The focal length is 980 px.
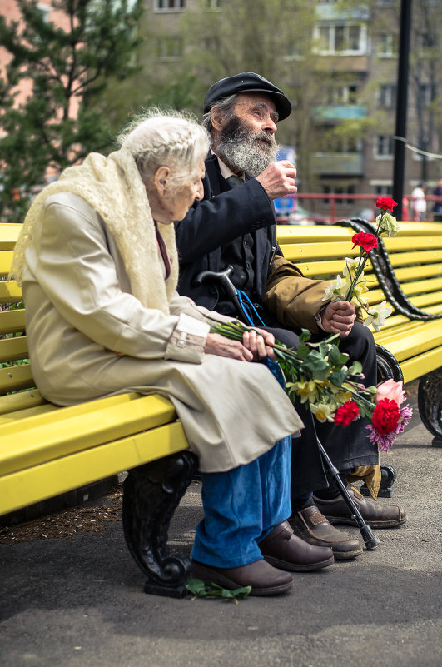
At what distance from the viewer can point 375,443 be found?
4047mm

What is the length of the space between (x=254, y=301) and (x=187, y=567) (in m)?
1.39

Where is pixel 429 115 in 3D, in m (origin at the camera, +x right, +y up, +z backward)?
(10.28, 10.73, -48.12)

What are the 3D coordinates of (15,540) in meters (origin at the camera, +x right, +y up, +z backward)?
(-0.83, -0.83, -3.93)

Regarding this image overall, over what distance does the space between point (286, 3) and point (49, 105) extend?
104ft

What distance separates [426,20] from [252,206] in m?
41.3

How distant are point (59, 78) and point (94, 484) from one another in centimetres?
1193

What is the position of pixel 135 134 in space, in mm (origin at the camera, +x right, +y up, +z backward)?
(-292, 677, -3330)

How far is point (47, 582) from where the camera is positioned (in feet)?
11.3

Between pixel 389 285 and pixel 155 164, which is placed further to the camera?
pixel 389 285

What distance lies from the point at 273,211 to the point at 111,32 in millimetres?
12163

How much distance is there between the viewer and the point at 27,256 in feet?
10.7

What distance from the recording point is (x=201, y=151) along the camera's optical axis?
336 cm

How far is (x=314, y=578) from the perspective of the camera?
3.54 metres

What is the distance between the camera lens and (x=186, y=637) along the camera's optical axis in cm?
298

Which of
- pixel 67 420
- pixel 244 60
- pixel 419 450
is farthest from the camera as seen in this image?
pixel 244 60

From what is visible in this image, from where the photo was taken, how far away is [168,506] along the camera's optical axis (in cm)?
319

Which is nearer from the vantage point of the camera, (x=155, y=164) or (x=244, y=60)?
(x=155, y=164)

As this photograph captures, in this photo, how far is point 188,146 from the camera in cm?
330

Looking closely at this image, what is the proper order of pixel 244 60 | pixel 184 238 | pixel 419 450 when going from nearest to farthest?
pixel 184 238
pixel 419 450
pixel 244 60

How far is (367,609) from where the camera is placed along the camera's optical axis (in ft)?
10.6

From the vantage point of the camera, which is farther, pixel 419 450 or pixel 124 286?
pixel 419 450

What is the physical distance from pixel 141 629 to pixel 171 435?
23.8 inches
